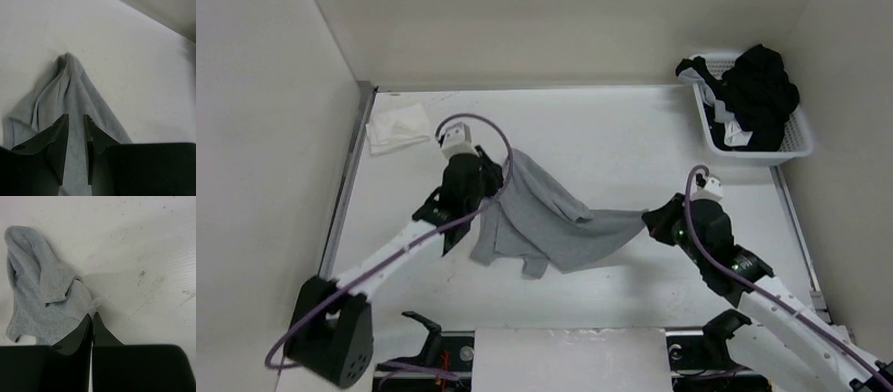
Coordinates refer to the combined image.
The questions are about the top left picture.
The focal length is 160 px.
range to the grey fabric at pixel x=71, y=85 from gripper tips - 16.9cm
